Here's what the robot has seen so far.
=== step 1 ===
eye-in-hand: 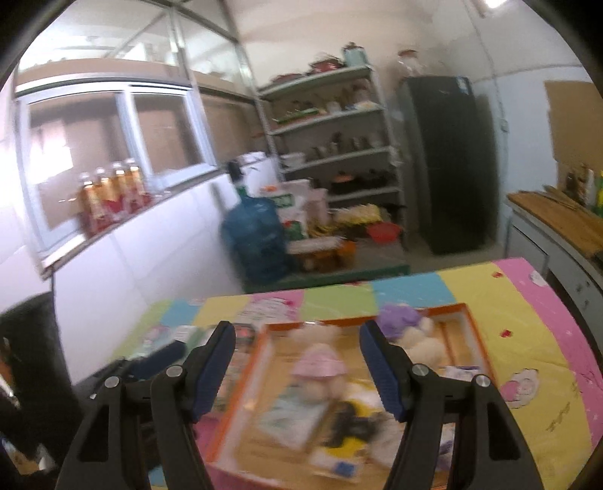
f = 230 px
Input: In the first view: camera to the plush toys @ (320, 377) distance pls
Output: 22.1 cm
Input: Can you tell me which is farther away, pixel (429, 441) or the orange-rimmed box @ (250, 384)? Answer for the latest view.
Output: the orange-rimmed box @ (250, 384)
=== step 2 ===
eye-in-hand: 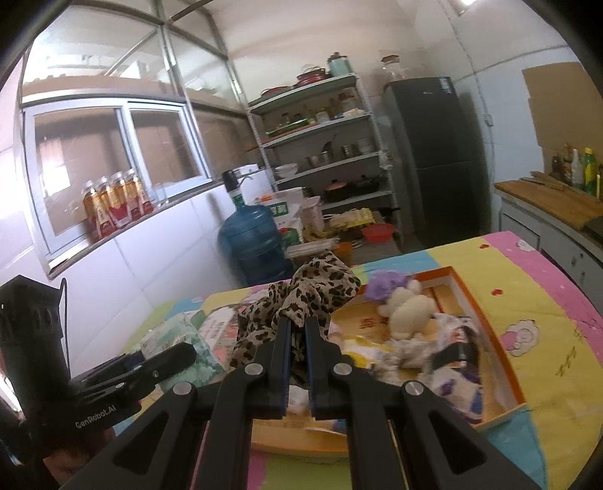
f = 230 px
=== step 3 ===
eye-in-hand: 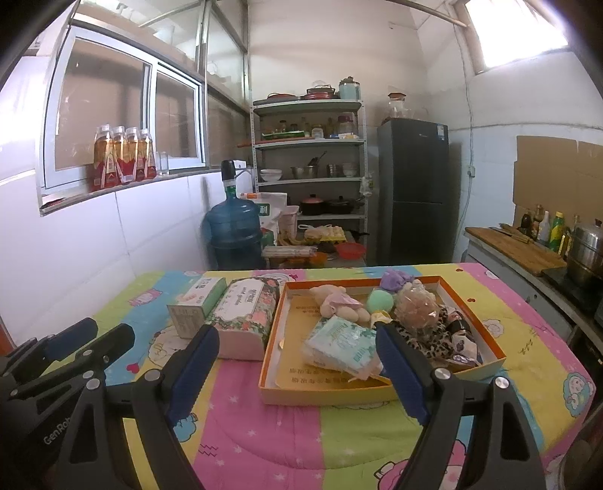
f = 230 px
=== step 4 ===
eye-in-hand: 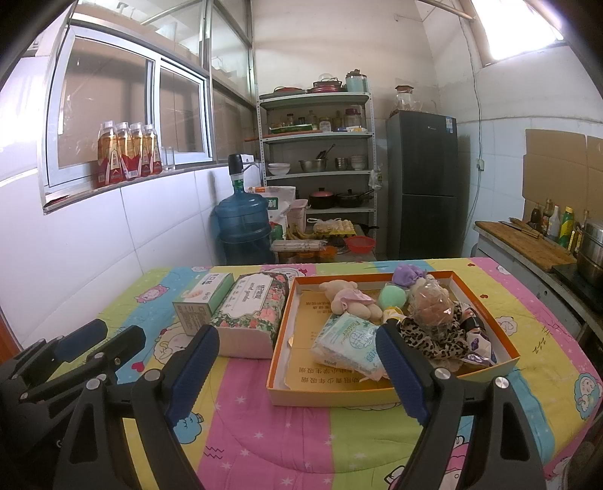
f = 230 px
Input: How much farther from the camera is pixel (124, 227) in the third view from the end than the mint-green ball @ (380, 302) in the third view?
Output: 24.4 cm
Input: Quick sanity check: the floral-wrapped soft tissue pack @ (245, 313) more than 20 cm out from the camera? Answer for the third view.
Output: yes
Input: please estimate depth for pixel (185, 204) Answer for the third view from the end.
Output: 88.3 cm
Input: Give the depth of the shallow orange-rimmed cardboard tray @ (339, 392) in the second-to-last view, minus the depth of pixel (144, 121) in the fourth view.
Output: -42.3 cm
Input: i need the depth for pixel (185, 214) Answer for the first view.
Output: 82.4 cm
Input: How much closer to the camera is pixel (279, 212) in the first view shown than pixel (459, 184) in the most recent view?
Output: 36.1 cm
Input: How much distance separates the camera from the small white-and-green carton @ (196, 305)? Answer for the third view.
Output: 29.3 cm
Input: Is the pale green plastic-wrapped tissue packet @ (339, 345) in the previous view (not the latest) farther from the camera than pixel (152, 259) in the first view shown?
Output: no
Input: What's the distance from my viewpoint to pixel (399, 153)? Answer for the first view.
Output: 154.7 cm
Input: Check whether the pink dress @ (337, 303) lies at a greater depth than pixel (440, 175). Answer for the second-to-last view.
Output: no
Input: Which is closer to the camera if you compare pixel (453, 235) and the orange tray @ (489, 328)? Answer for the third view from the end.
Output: the orange tray @ (489, 328)
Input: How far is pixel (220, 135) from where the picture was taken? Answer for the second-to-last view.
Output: 156.7 cm
